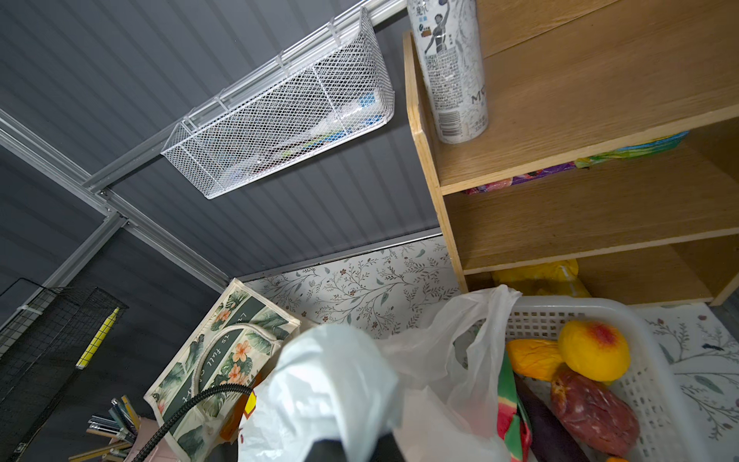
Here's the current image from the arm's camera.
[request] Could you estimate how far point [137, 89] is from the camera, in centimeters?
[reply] ~50.3 cm
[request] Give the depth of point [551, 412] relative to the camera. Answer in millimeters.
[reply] ~330 mm
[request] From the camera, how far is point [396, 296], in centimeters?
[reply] ~59.0 cm
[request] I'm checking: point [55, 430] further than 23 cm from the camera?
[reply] yep
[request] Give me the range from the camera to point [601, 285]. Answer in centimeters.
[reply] ~41.0 cm
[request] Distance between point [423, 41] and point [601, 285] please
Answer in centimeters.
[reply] ~44.7 cm
